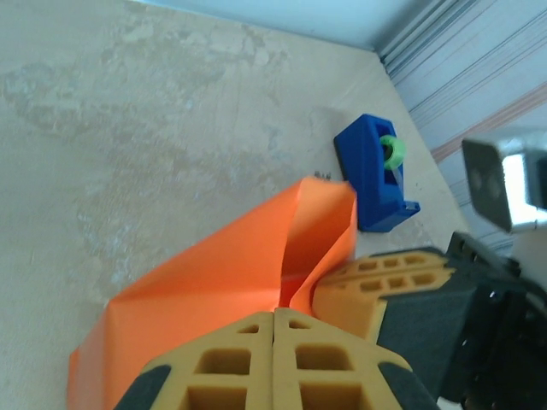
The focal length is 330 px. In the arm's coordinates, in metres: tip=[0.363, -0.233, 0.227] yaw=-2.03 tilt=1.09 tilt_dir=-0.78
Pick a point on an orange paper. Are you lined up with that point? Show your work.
Orange paper: at (262, 264)
Going straight down, the gripper lands at: (126, 370)
Gap right in the image ~ 0.013 m
Gap up in the image ~ 0.030 m
Image right, in the arm's axes = (cos(yaw), sin(yaw)) = (cos(-2.03), sin(-2.03)) = (-0.443, -0.896)
Image up, in the arm's axes = (-sin(yaw), cos(yaw)) = (0.896, -0.443)
Move = gap right * image right + gap up * image up = 0.013 * (-0.443, -0.896) + 0.030 * (0.896, -0.443) = (0.021, -0.025) m
Goal = tip + move = (0.363, -0.233) + (0.021, -0.025) = (0.384, -0.258) m
Distance to move = sqrt(0.021**2 + (-0.025)**2) = 0.033 m
Lined up (within 0.02 m)? 0.033 >= 0.02, so no
